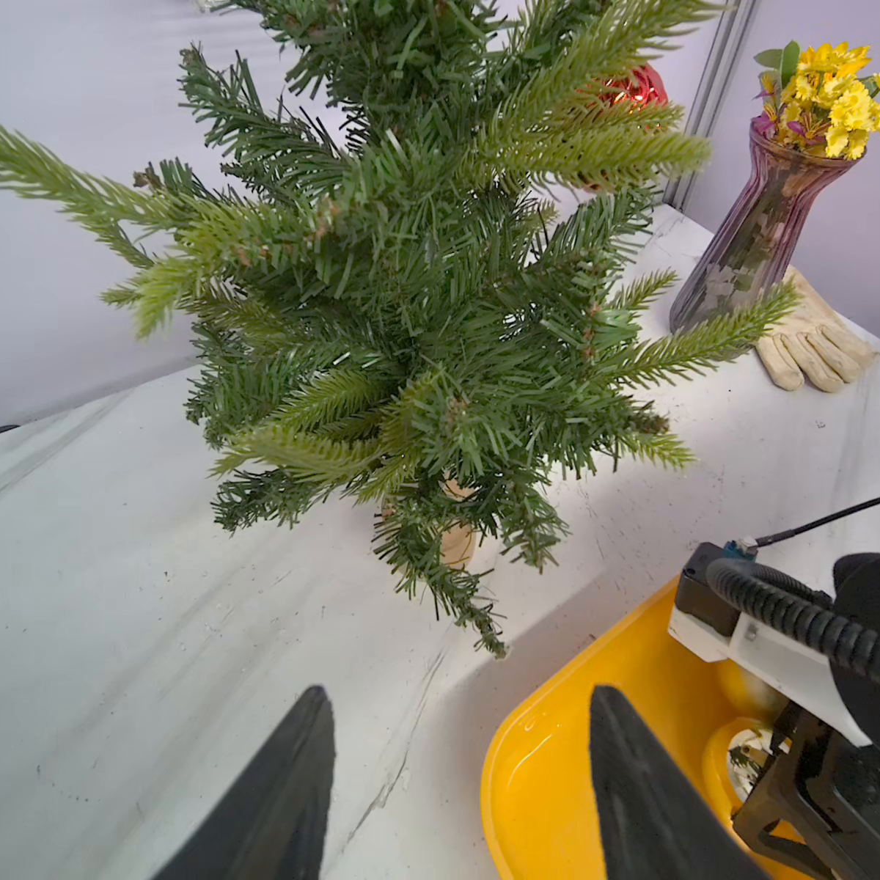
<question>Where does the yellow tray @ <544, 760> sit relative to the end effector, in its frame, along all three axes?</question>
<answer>right: 1.9 in, then down: 9.4 in, then forward: 5.4 in</answer>
